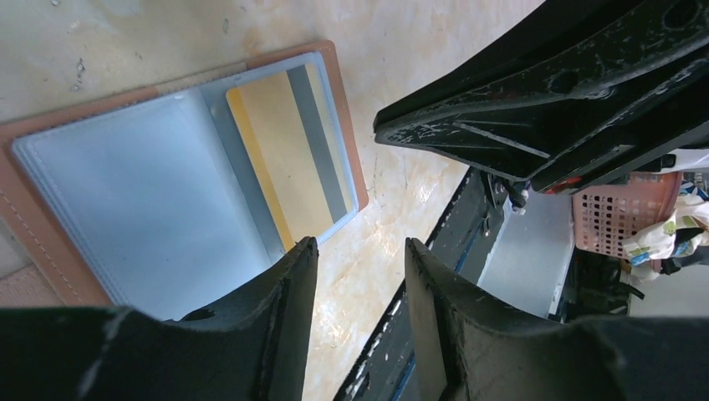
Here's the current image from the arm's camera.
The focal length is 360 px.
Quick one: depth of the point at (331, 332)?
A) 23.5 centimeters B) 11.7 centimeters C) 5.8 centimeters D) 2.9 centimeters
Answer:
A
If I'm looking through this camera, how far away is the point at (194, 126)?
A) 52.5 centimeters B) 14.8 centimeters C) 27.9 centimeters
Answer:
B
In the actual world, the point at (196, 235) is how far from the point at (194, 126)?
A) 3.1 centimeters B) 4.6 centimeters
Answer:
B
